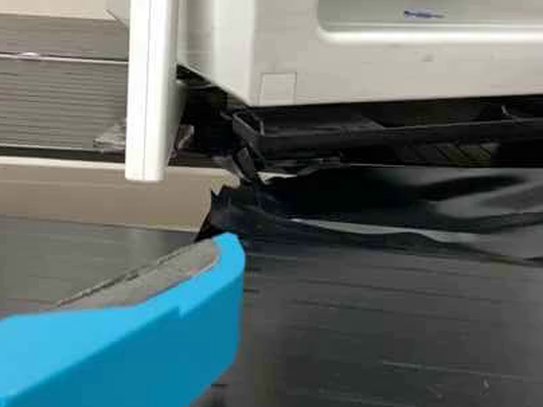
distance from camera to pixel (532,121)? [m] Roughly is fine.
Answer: About 0.37 m.
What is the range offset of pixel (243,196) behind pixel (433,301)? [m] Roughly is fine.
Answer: About 0.07 m.
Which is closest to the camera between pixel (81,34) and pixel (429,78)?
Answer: Pixel (429,78).
